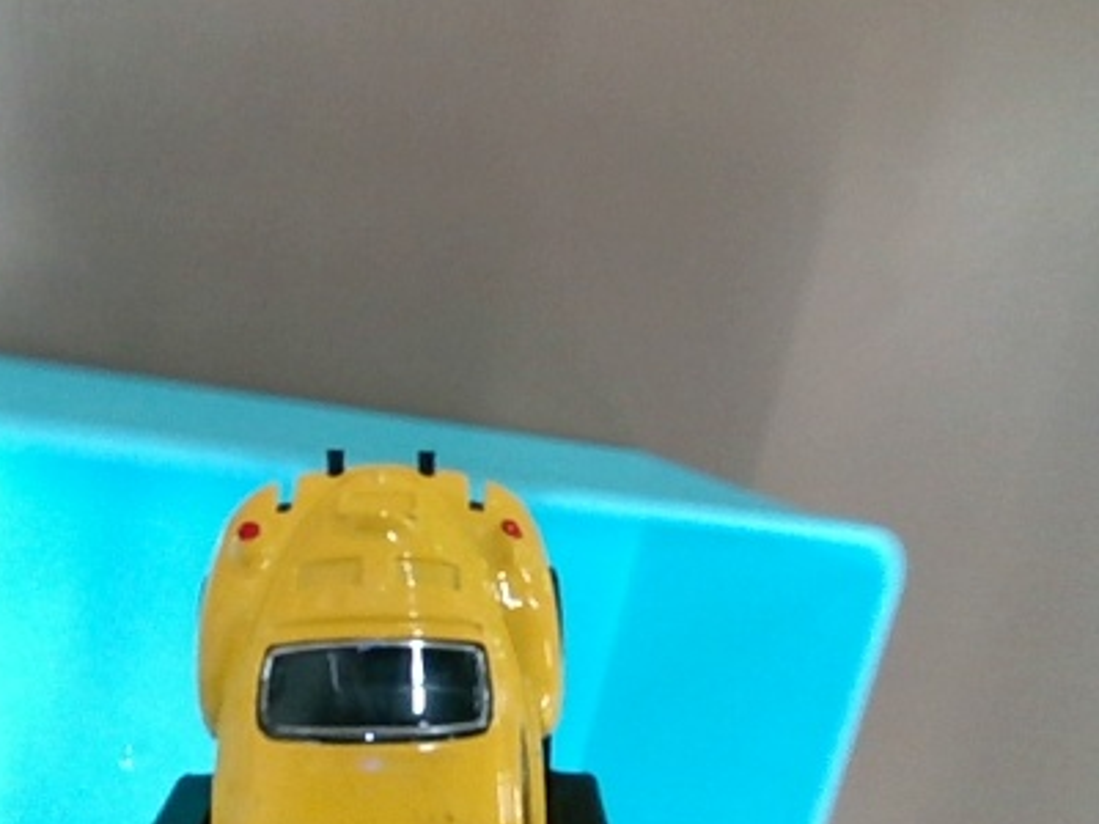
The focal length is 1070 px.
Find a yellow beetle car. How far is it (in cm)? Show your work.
Pixel: (377, 633)
Endpoints: (218, 764), (545, 764)
Size in the image = 545 - 218 = 327 px
Actual size ≈ 4.0 cm
Depth = focal length × actual size / size in the image = 1070 × 4.0 / 327 = 13.1 cm
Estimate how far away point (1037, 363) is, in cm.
39.3
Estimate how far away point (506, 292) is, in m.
0.31
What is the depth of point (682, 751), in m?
0.31
